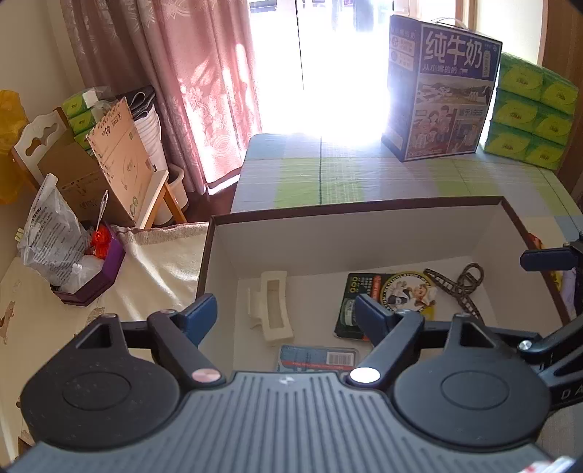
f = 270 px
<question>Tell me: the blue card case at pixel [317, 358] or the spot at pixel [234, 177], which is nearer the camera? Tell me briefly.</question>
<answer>The blue card case at pixel [317, 358].</answer>
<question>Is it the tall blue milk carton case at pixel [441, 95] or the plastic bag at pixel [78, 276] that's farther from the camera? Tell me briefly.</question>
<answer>Farther: the plastic bag</answer>
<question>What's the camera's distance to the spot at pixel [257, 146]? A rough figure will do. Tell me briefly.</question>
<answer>Close to 56 cm.</answer>
